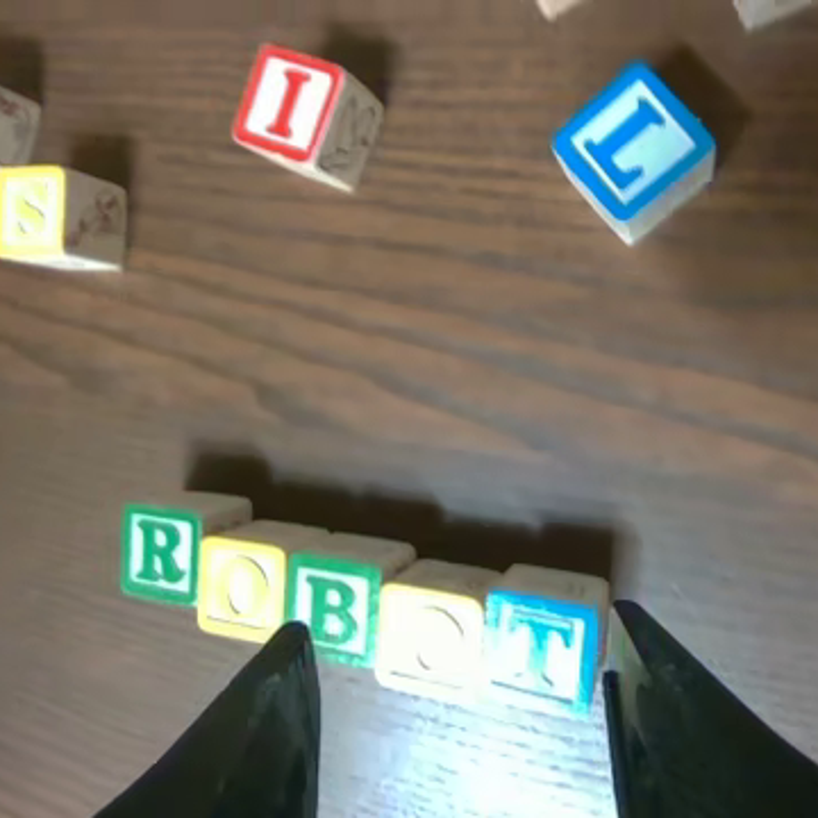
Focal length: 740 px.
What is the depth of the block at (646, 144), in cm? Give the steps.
Real span ≈ 3.1 cm
Endpoints: (587, 199), (684, 109)
Apparent span = √((684 − 587)² + (199 − 109)²) = 132 px
Depth = focal length × real span ÷ apparent span = 740 × 3.1 ÷ 132 = 17.4 cm
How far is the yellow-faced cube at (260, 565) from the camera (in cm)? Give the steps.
Real span ≈ 3.6 cm
Endpoints: (250, 638), (267, 521)
Apparent span = √((267 − 250)² + (638 − 521)²) = 118 px
Depth = focal length × real span ÷ apparent span = 740 × 3.6 ÷ 118 = 22.6 cm
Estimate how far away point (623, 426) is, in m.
0.22
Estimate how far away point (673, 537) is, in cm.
21.2
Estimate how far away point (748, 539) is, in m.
0.21
